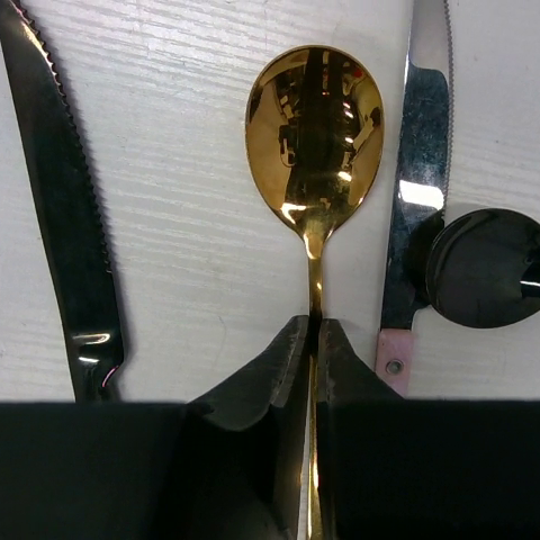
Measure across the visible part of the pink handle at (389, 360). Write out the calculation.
Physical size ≈ 1.2 cm
Opposite edges: (375, 359), (411, 363)
Size in the image = sqrt((411 - 375)^2 + (363 - 359)^2) = 36 px
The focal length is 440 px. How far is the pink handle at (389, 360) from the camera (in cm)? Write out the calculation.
Depth = focal length * physical size / size in the image = 440 * 1.2 / 36 = 14.7 cm
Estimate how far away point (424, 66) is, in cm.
13.2
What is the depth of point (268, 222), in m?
0.141
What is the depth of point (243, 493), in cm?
5.1
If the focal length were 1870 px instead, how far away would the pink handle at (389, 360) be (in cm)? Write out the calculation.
Depth = focal length * physical size / size in the image = 1870 * 1.2 / 36 = 62.3 cm
